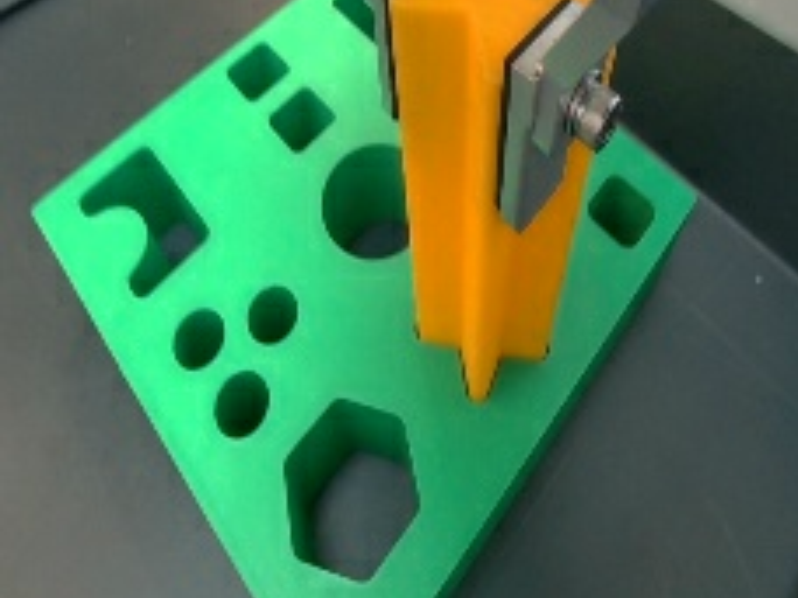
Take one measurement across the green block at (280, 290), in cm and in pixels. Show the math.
Real size ≈ 23.6 cm
Endpoints: (89, 165), (534, 456)
Size in pixels = √((534 - 89)² + (456 - 165)²) = 532 px
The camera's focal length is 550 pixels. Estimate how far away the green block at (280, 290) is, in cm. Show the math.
Distance from the camera = focal length × real size / size in pixels = 550 × 23.6 / 532 = 24.4 cm
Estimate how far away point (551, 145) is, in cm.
11.6
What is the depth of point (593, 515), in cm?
24.9
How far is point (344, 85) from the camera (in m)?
0.291
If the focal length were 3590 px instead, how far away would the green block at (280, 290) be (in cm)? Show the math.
Distance from the camera = focal length × real size / size in pixels = 3590 × 23.6 / 532 = 159.3 cm
